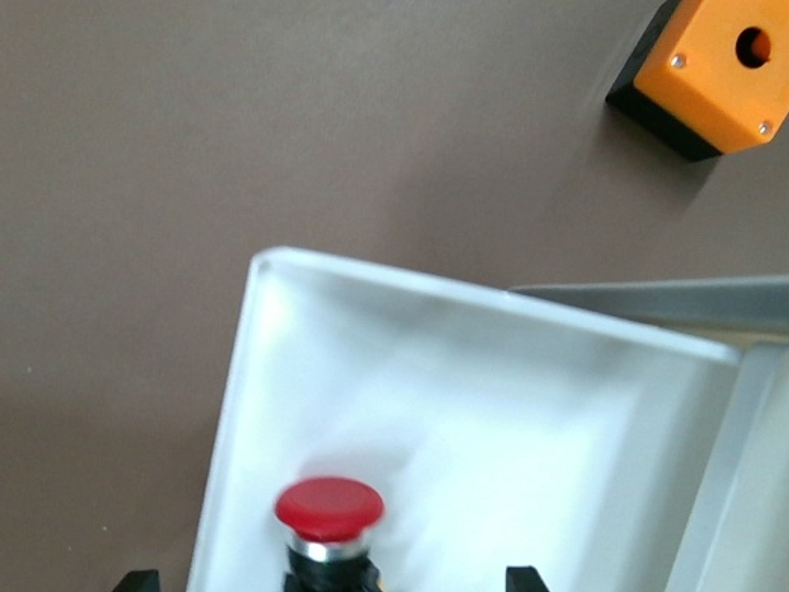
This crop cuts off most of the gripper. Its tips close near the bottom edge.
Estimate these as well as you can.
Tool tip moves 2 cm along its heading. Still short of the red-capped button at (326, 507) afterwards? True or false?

True

